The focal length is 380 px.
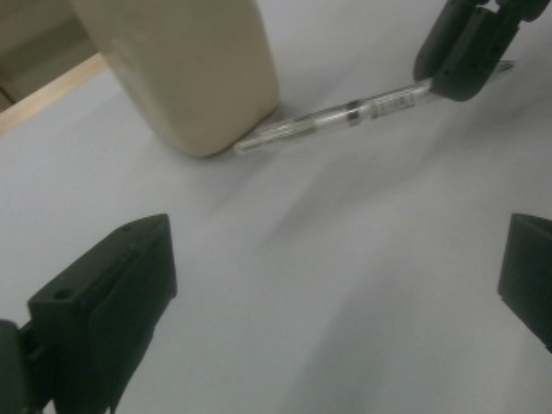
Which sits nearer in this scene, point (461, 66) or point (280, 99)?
point (461, 66)

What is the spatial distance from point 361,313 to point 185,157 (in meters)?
0.158

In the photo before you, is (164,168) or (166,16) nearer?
(166,16)

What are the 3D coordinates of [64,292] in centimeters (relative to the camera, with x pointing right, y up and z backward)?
(-3.5, -1.4, -6.4)

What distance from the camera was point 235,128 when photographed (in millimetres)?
239

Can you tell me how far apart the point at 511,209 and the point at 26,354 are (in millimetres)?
192

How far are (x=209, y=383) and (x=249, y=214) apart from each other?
0.089 metres

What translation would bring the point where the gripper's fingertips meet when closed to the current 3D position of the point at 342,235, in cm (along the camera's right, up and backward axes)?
(1.7, -0.7, -7.5)

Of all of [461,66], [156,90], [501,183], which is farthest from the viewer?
[156,90]

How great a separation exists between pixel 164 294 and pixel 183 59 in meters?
0.144

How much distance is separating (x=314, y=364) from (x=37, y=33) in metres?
1.570

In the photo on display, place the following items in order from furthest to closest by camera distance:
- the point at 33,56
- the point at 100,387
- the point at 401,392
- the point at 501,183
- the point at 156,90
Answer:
the point at 33,56, the point at 156,90, the point at 501,183, the point at 401,392, the point at 100,387

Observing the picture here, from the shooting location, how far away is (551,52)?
0.241 meters

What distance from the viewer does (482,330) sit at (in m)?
0.144

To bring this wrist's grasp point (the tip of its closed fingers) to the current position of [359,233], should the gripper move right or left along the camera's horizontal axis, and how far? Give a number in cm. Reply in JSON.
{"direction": "right", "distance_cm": 2.5}

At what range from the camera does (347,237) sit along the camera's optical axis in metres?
0.187

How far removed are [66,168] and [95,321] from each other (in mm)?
253

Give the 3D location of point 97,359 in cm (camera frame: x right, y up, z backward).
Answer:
(-3.0, -2.6, -6.5)

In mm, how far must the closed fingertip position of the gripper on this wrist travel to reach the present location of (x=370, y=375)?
69

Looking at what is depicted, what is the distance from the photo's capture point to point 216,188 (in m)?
0.231

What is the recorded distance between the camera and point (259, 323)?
169 mm

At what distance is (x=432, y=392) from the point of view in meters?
0.135

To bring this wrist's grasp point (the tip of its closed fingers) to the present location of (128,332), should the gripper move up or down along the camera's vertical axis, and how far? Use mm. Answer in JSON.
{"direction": "down", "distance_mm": 17}

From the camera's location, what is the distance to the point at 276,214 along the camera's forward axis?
207 mm

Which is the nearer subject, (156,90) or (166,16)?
(166,16)

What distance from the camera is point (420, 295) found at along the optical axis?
0.159 m

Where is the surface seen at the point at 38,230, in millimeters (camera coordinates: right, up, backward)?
(-149, -15, -244)
